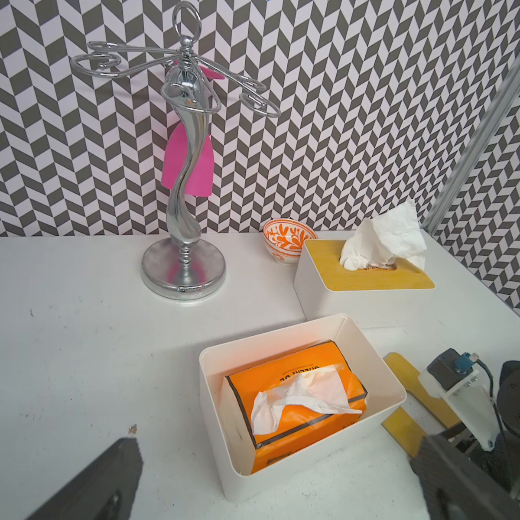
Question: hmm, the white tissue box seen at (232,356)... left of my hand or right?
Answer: Confirmed: left.

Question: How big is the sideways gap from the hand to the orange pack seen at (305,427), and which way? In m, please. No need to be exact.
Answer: Approximately 0.04 metres to the right.

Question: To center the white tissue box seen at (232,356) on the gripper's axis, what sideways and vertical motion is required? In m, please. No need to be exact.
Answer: Move the gripper 0.04 metres to the left and 0.15 metres down.

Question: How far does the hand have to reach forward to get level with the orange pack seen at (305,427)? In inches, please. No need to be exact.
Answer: About 6 inches.

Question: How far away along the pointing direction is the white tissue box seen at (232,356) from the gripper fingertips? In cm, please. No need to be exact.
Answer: It's 22 centimetres.

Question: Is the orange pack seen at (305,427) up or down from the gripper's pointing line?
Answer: For pointing at the orange pack seen at (305,427), the required vertical shift in gripper coordinates is down.

